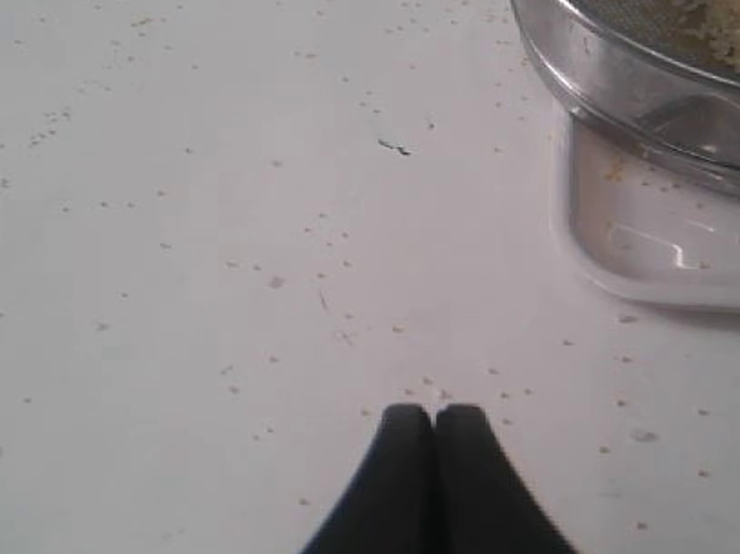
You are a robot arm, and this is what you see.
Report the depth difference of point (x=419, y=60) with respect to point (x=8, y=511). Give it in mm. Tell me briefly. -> It's 94 mm farther away.
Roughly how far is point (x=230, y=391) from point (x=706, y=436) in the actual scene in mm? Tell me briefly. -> Just about 133 mm.
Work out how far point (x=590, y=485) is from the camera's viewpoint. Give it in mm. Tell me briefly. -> Maybe 233 mm.
